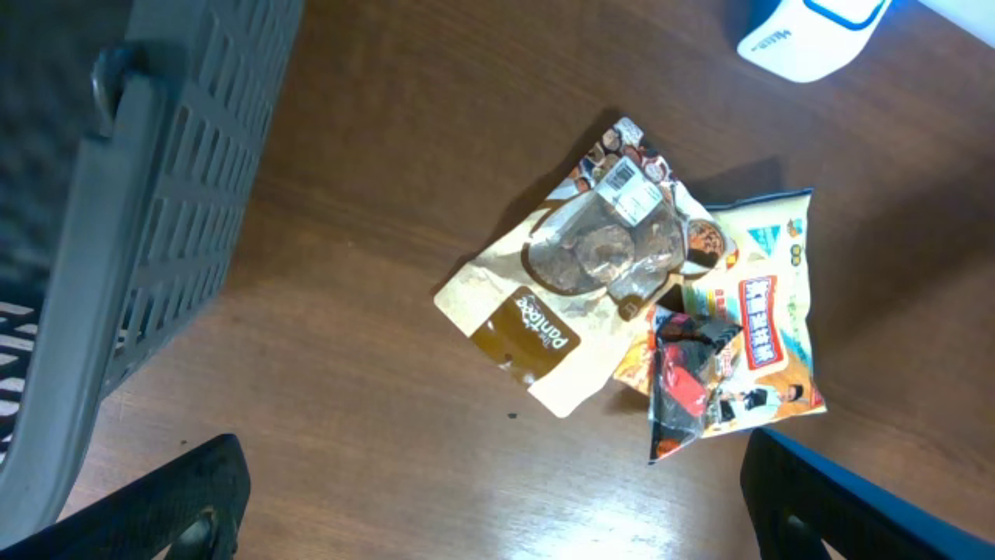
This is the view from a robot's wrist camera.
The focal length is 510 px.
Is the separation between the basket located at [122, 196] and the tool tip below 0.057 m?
no

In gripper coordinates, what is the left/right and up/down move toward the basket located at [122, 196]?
0.106 m left and 0.032 m up

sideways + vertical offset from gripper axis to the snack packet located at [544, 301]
0.037 m right and 0.126 m down

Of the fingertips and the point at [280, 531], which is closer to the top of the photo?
the fingertips

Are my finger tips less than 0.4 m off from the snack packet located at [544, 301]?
yes

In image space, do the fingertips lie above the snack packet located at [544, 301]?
no

